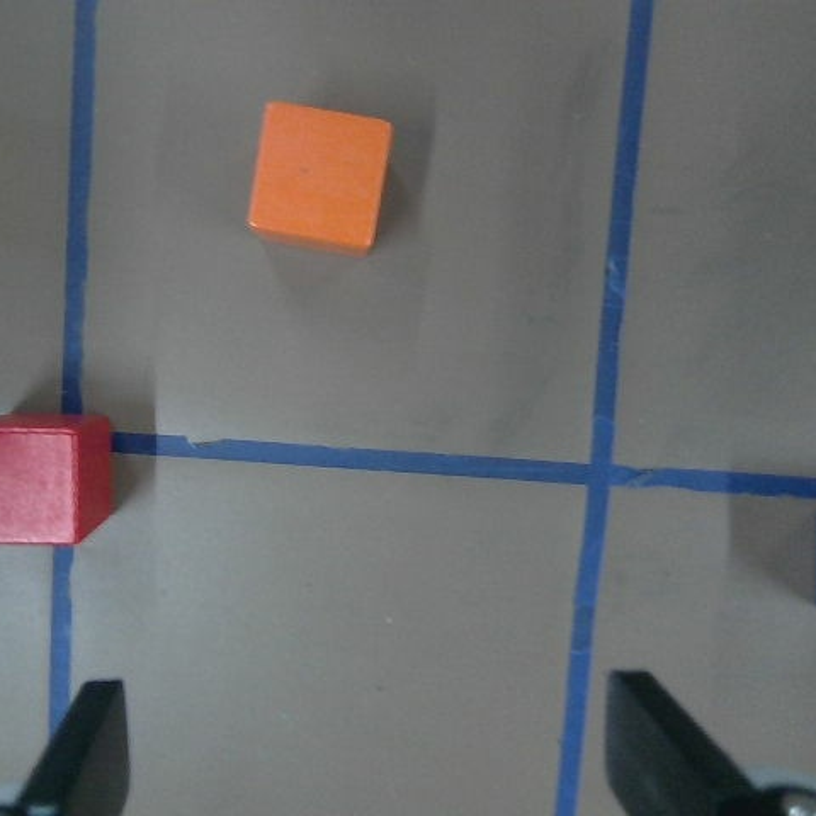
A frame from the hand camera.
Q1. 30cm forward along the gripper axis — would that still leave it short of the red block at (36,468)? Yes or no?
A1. no

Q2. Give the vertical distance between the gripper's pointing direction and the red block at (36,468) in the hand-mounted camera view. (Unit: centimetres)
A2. up 1.6cm

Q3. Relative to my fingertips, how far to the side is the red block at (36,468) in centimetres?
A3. left 11.9cm

